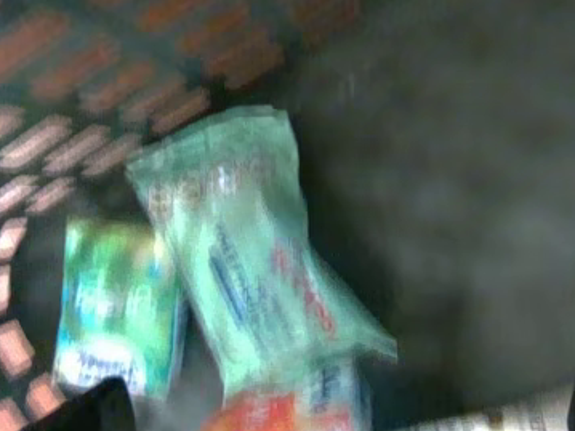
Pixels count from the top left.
depth from camera for the green packet at x=284, y=319
about 20.1 centimetres
Give the lateral move that would center the gripper on the green packet at x=284, y=319.
left 2.7 centimetres
